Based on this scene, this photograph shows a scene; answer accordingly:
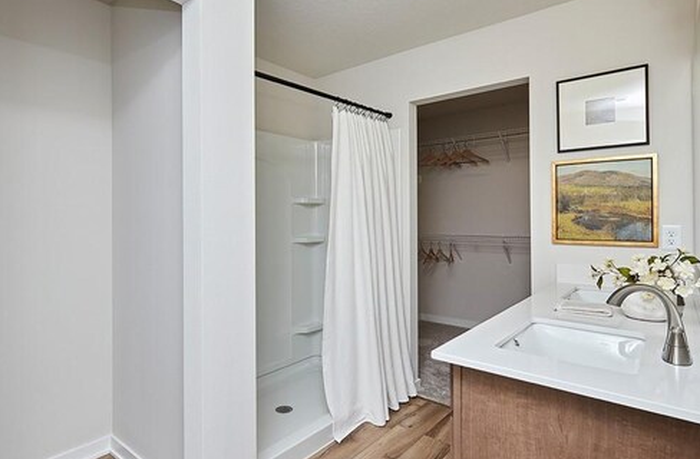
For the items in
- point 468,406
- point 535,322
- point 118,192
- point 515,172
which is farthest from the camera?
point 515,172

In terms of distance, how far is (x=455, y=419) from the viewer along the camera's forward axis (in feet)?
4.81

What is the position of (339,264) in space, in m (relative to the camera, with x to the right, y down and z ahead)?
(-0.08, 0.21, 2.59)

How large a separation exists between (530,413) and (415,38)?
2417 mm

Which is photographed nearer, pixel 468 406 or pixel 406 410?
pixel 468 406

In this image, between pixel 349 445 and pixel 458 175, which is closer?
pixel 349 445

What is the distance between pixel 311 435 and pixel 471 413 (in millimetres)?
1180

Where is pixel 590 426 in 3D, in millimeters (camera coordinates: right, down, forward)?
(659, 542, 1246)

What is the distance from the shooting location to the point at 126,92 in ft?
6.96

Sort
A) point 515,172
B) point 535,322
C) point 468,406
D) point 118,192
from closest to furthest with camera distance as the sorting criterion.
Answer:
point 468,406 → point 535,322 → point 118,192 → point 515,172

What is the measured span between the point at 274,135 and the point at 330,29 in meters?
0.85

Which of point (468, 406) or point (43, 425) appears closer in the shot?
point (468, 406)

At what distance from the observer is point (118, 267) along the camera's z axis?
2.23m

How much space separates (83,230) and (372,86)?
2269mm

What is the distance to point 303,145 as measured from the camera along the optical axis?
10.9 feet

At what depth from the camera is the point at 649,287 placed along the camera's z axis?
4.58ft

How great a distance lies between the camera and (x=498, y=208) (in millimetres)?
4648

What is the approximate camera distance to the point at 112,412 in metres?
2.29

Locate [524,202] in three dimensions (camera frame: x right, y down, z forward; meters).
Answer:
(1.77, -0.28, 4.45)

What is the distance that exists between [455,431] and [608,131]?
1.85 meters

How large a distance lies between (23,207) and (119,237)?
0.46 m

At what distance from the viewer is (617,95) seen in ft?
7.69

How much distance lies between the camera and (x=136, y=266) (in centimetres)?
208
